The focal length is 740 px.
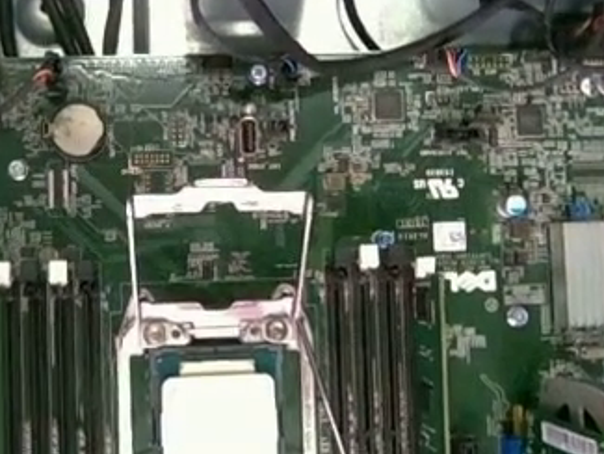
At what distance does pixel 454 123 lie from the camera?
306 mm

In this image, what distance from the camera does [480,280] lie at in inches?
12.04

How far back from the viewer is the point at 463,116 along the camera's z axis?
0.309 meters

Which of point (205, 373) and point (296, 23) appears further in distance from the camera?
point (296, 23)

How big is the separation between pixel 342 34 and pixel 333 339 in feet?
0.419

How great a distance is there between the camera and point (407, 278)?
11.51 inches

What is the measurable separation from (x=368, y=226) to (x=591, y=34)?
12.0 cm

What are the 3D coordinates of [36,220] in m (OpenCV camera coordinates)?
(-0.103, -0.003, 0.277)

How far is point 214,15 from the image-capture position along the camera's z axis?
0.308 metres

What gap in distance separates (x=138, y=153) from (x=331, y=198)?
3.10 inches

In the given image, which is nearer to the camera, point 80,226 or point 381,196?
point 80,226

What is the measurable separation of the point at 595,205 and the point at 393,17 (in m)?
0.114

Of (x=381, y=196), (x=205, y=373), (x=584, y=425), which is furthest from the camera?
(x=381, y=196)

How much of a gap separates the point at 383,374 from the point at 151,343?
0.091m

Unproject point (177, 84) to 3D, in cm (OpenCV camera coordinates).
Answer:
(-5.0, -5.7, 29.0)

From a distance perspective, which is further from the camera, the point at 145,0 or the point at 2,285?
the point at 145,0

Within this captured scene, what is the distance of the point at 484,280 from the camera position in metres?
0.306

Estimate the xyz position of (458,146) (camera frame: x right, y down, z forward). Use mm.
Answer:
(62, -33, 307)

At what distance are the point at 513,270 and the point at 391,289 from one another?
5.3 centimetres

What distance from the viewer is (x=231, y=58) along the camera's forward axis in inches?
11.49

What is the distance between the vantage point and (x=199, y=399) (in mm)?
276

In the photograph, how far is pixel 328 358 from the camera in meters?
0.292

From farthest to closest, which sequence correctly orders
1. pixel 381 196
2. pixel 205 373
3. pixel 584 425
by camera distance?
pixel 381 196 → pixel 205 373 → pixel 584 425
